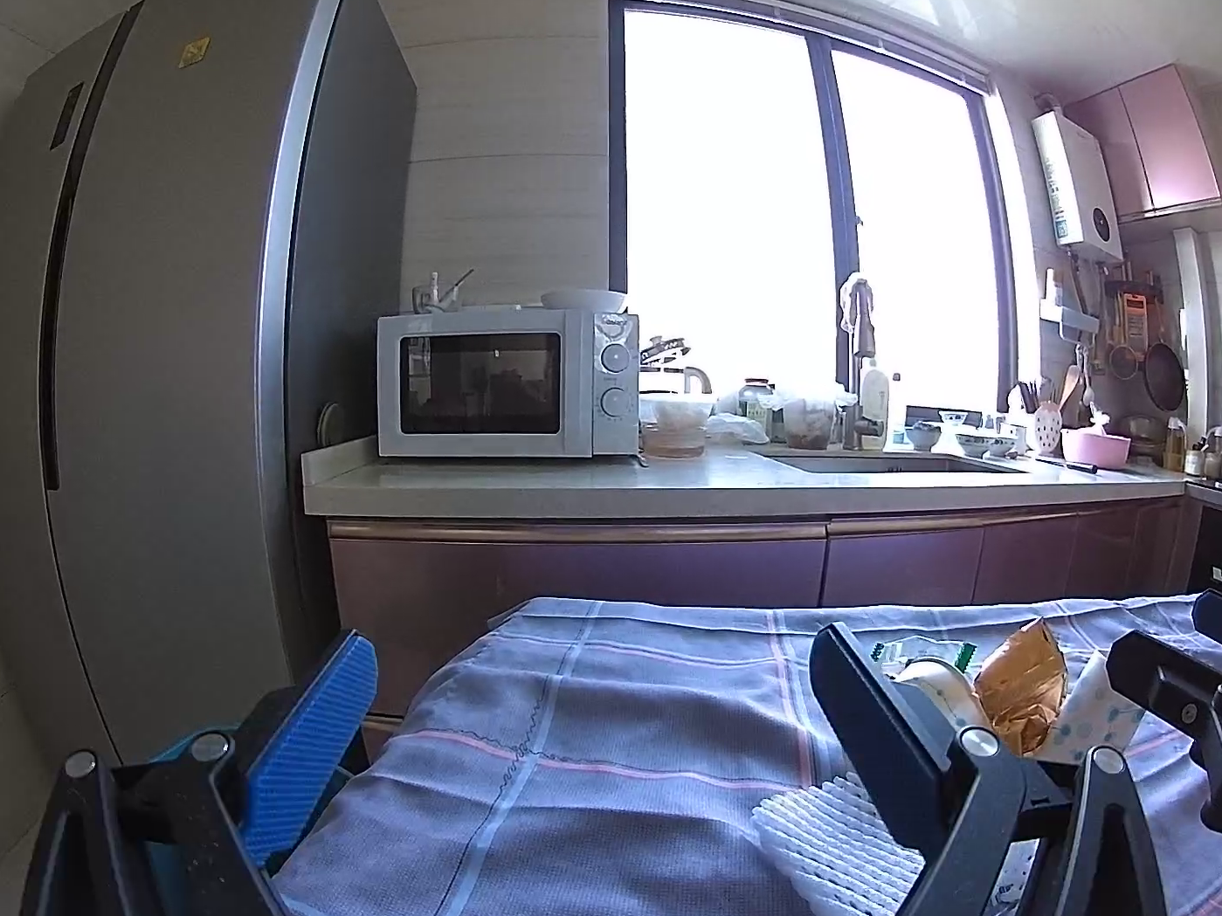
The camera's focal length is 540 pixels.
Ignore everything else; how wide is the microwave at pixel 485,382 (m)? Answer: 0.249 m
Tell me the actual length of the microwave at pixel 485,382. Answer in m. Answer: 0.446 m
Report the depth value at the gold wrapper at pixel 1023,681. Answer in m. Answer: 0.222 m
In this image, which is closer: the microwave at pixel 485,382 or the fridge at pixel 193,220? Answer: the fridge
